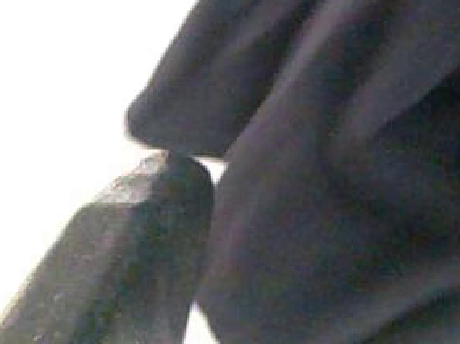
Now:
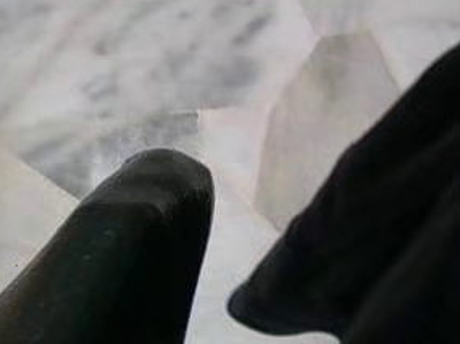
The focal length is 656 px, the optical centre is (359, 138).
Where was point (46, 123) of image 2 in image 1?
out of view
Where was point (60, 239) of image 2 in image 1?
on the gripper
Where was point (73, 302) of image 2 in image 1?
on the gripper
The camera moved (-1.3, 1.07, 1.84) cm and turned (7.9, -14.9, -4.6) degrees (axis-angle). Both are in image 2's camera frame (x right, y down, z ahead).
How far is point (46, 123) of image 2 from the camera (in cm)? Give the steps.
Same point in image 1: out of view, so can't triangulate
Estimated depth ≈ 80.0 cm
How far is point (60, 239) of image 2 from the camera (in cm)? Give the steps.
Same point in image 1: it moves with the camera, so can't triangulate
Estimated depth ≈ 6.9 cm
